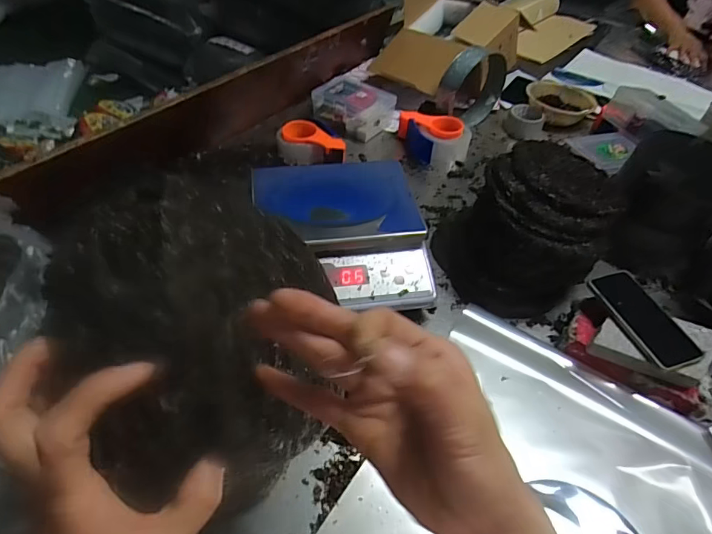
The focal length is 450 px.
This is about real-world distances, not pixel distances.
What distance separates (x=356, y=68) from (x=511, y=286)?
2.864 feet

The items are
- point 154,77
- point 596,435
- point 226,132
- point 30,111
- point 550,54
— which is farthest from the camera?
point 154,77

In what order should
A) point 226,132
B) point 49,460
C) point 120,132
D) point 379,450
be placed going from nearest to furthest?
1. point 49,460
2. point 379,450
3. point 120,132
4. point 226,132

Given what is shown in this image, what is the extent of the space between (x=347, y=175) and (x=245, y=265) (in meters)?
0.54

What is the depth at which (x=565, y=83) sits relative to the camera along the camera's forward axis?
1269mm

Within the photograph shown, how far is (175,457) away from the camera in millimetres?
231

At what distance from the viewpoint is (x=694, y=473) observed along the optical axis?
0.59 meters

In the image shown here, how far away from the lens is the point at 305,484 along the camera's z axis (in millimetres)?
560

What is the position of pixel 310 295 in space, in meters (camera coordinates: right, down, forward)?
(-0.023, 0.014, 0.227)

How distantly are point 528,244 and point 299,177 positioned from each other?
39.6cm

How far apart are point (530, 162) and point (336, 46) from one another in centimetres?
67.1

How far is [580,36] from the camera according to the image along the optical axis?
158.9cm

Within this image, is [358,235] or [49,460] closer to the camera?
[49,460]

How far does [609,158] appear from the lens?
0.97 meters

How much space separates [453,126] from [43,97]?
205.3cm

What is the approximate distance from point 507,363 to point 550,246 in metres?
0.18

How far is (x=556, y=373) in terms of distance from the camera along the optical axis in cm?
65.8

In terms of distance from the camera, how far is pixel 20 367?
21.9 centimetres

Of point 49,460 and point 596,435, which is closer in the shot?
point 49,460

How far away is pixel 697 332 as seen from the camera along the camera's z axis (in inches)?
25.72

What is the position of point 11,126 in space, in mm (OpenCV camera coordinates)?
(-1510, -617, 1980)

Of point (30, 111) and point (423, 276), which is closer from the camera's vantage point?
point (423, 276)

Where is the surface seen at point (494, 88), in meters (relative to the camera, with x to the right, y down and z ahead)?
(0.361, -0.465, 1.177)
